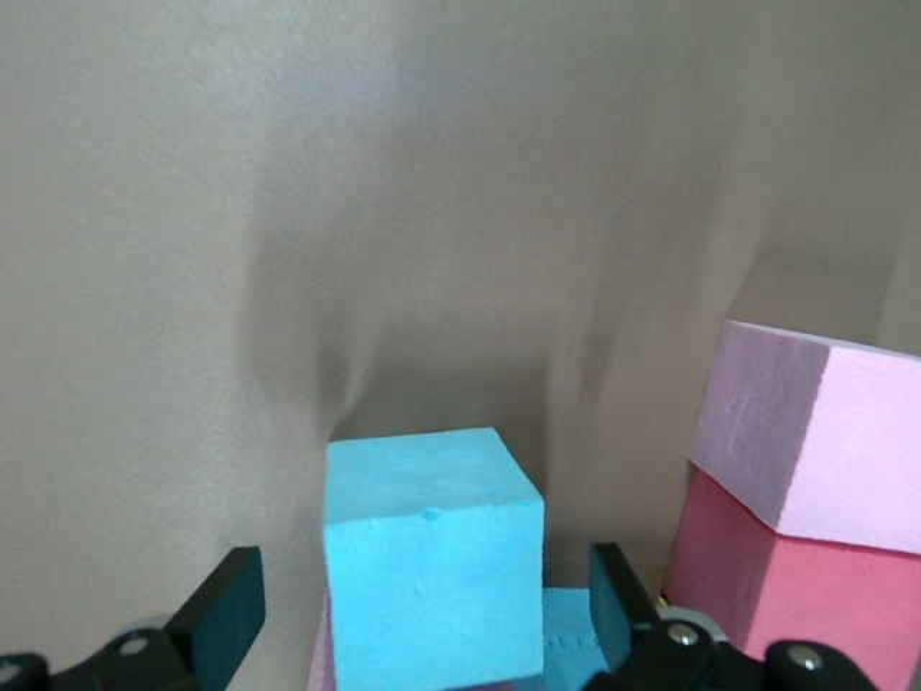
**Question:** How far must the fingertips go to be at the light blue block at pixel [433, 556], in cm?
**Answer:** Roughly 2 cm.

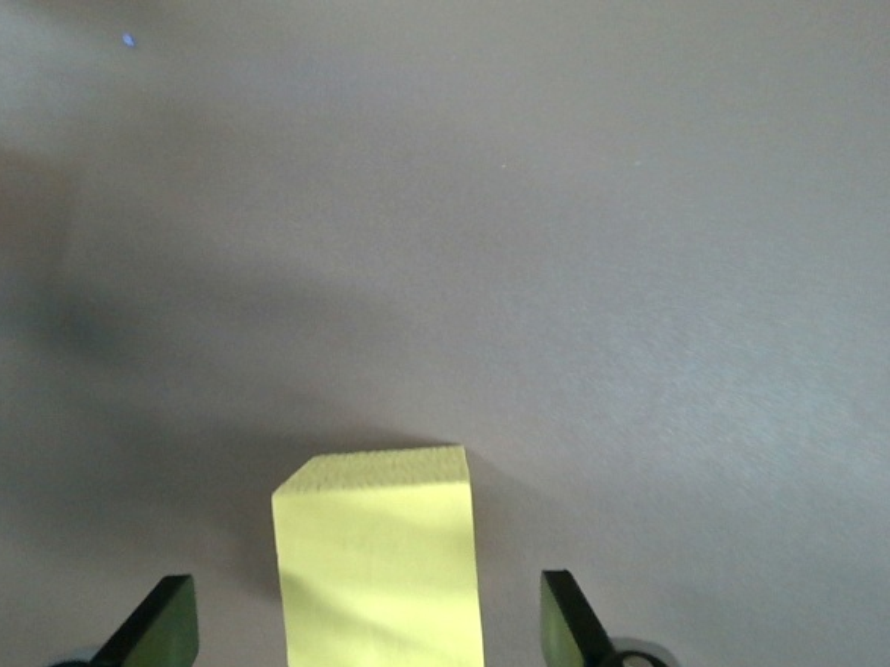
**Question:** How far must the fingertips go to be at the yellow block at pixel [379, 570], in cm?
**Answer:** Roughly 1 cm.

